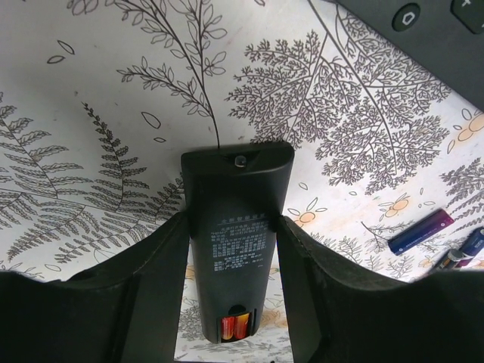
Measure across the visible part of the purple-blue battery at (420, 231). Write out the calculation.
True size ≈ 4.2 cm
Edge pixels: (390, 250), (448, 215)
Apparent size = √((448 − 390)² + (250 − 215)²) = 68 px
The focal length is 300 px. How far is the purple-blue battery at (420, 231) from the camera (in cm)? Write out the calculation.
Depth = focal length × true size ÷ apparent size = 300 × 4.2 ÷ 68 = 18.5 cm
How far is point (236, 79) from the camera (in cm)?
10.4
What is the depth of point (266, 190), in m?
0.126
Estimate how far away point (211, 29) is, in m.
0.091
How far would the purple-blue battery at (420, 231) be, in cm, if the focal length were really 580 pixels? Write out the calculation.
Depth = focal length × true size ÷ apparent size = 580 × 4.2 ÷ 68 = 35.8 cm
